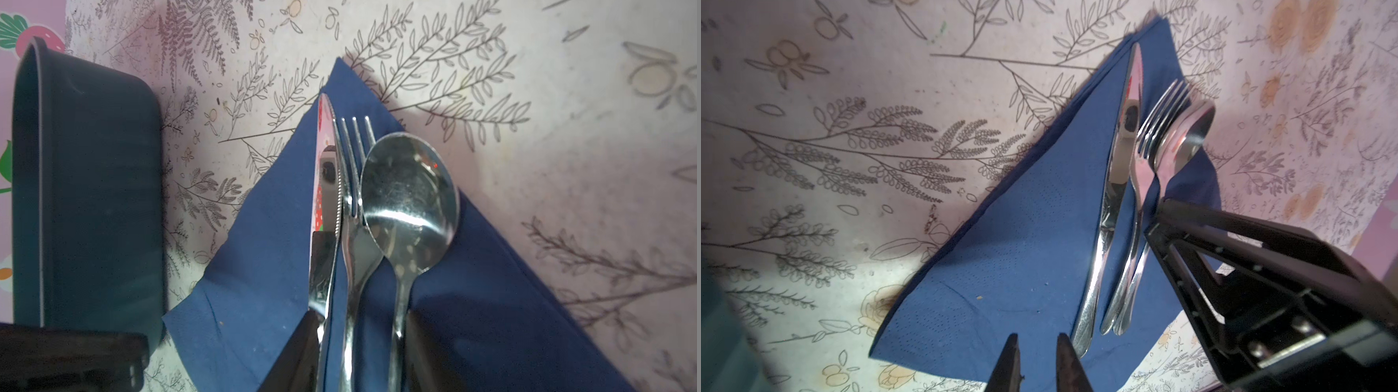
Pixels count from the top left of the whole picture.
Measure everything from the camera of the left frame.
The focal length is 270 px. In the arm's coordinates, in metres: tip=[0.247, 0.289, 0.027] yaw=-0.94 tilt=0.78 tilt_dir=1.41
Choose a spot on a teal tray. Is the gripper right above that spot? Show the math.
Teal tray: pixel (90, 190)
Where the gripper would land: (374, 316)
Gap right in the picture ~ -0.184 m
Gap up in the picture ~ 0.046 m
Picture right, in the arm's axes = (cos(yaw), sin(yaw)) = (cos(-0.94), sin(-0.94)) = (0.590, -0.808)
Picture up, in the arm's axes = (-sin(yaw), cos(yaw)) = (0.808, 0.590)
Move = gap right * picture right + gap up * picture up = -0.184 * (0.590, -0.808) + 0.046 * (0.808, 0.590) = (-0.071, 0.176) m
Target = tip + move = (0.247, 0.289) + (-0.071, 0.176) = (0.176, 0.465) m
Length of the move = sqrt((-0.071)**2 + 0.176**2) = 0.190 m
Lined up (within 0.02 m)? 0.190 >= 0.02, so no
